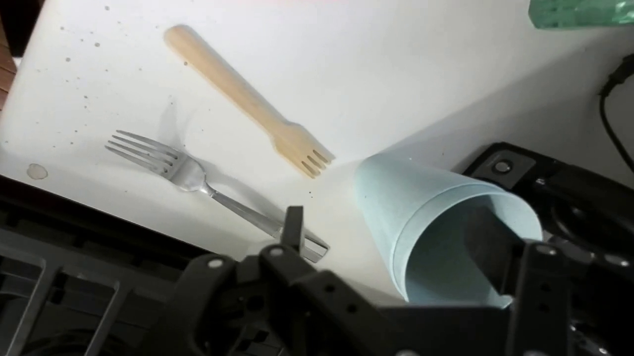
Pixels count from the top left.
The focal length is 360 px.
Query: What's the distance from my viewpoint to the metal fork at x=188, y=172?
Result: 0.296 m
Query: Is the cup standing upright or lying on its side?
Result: The cup is lying on its side.
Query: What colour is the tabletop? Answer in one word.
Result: White
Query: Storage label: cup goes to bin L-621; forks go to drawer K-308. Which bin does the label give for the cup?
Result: The label says the cup goes to bin L-621.
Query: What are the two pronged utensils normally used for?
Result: Picking up and eating food
